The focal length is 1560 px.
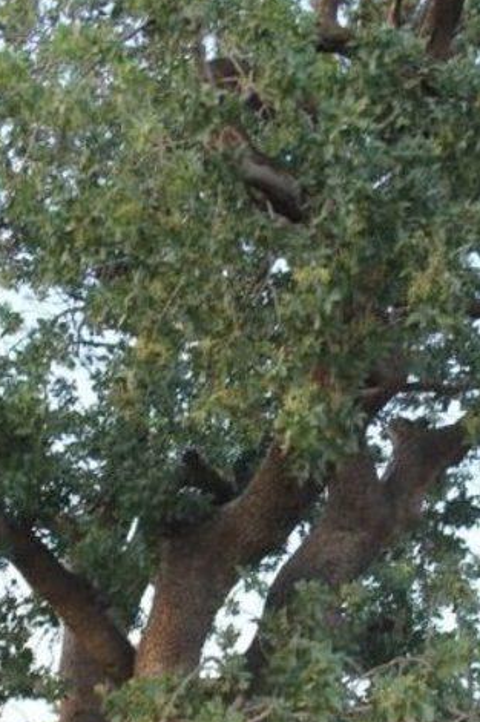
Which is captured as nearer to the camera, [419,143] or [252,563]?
[419,143]

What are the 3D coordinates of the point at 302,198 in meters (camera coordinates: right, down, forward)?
(0.31, -0.81, 7.98)

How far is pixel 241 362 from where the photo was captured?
25.6 feet

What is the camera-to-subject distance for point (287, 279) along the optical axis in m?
8.05

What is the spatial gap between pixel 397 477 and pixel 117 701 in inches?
97.4

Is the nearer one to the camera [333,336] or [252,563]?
[333,336]

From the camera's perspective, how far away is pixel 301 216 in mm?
8124

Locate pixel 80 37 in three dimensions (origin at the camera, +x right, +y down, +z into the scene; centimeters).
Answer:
(-76, -152, 752)

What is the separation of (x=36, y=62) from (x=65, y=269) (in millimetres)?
1030

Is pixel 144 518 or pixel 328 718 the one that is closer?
pixel 328 718

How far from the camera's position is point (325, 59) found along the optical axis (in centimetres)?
781

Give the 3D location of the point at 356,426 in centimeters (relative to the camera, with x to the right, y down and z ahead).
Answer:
(60, 34, 811)

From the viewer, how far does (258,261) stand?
26.4 ft

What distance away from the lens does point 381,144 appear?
759 centimetres

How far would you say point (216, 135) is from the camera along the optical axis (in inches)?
308

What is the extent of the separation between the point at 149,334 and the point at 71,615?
1.80 metres

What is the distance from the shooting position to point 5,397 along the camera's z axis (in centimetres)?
784

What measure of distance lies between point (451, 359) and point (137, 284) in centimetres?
180

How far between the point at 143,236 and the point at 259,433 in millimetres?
1174

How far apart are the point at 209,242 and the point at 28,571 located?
7.07 ft

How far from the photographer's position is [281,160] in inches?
317
